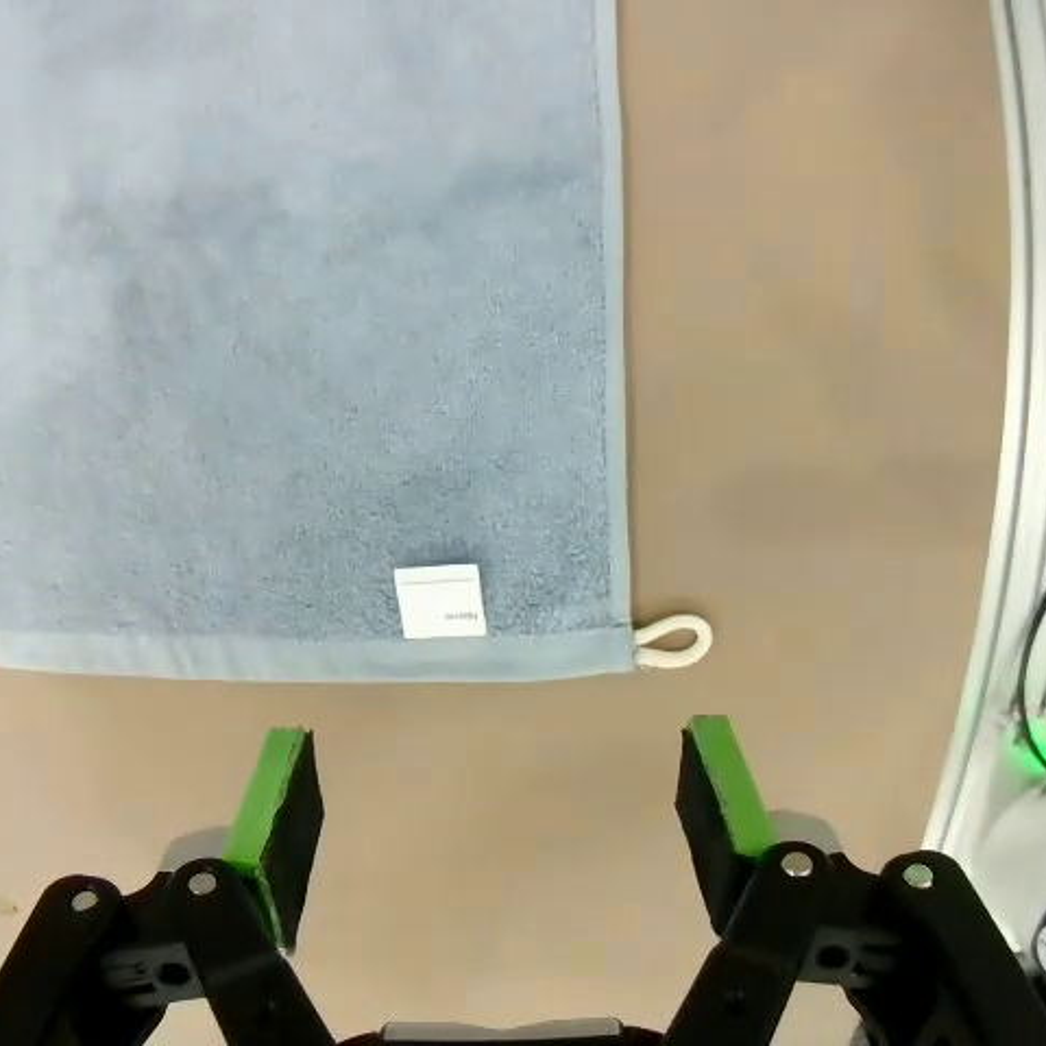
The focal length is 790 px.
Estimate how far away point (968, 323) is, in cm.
26.3
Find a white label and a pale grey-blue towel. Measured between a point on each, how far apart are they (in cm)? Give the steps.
White label: at (441, 598), depth ≈ 30.0 cm
Pale grey-blue towel: at (247, 282), depth ≈ 27.0 cm
Offset across the image ≈ 13.6 cm
Depth offset = 30.0 - 27.0 = 3.0 cm
Straight-line distance = √(offset across the image² + depth offset²) = √(13.6² + 3.0²) = 13.9 cm
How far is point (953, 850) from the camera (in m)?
0.495
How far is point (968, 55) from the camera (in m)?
0.233
